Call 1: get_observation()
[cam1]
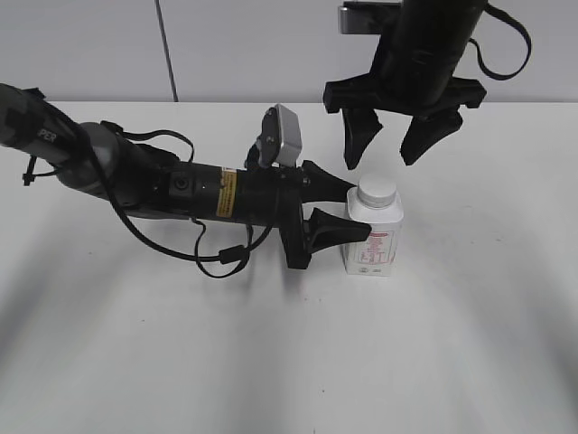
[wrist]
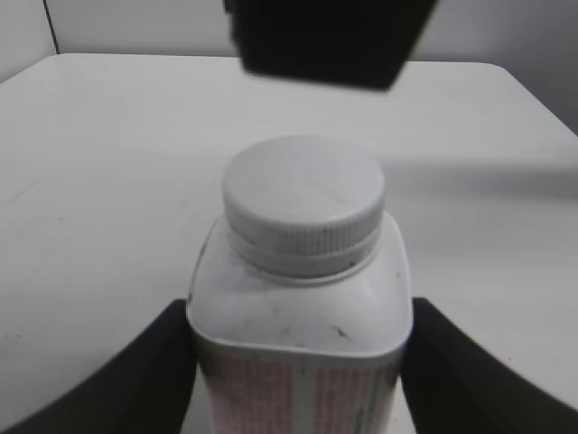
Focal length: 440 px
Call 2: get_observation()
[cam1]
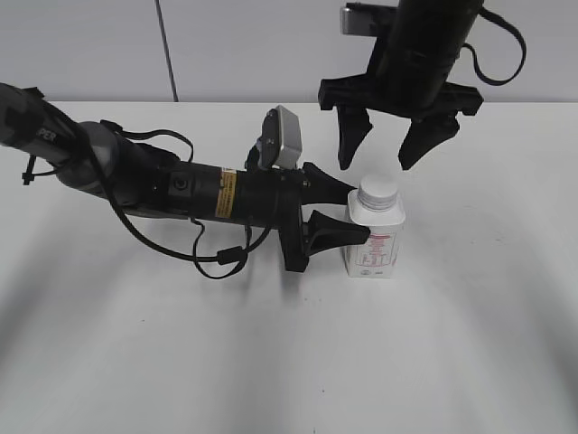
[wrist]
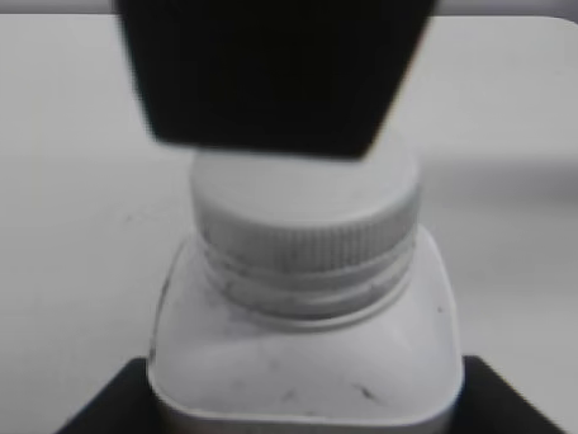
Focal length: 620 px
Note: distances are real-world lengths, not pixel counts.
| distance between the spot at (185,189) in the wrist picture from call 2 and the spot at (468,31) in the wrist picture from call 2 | 331 millimeters |
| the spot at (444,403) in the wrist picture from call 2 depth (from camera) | 102 millimeters |
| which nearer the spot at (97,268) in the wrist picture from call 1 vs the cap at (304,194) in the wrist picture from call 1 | The cap at (304,194) in the wrist picture from call 1 |
